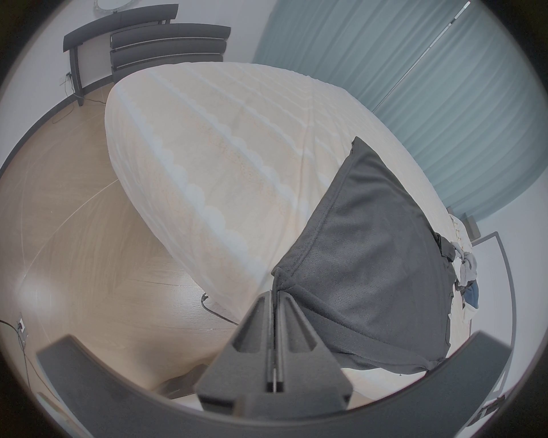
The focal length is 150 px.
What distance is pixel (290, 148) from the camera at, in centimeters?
19.0 cm
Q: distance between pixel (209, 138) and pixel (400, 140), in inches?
67.4 in
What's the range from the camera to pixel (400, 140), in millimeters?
1043 mm
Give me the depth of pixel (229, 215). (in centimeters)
12.3 cm
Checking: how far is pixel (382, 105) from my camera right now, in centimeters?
96.1 cm
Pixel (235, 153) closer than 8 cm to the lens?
no
